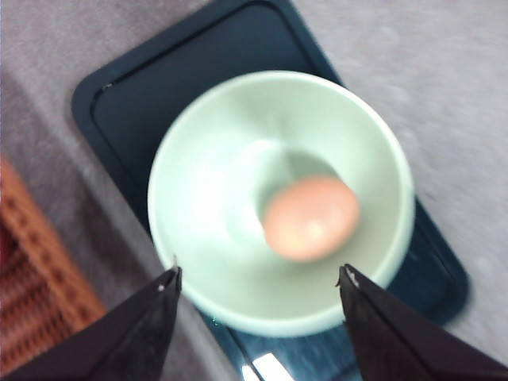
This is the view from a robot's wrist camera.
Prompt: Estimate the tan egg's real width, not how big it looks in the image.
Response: 2.5 in

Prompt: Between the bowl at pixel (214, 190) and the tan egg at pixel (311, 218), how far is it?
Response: 2.5 in

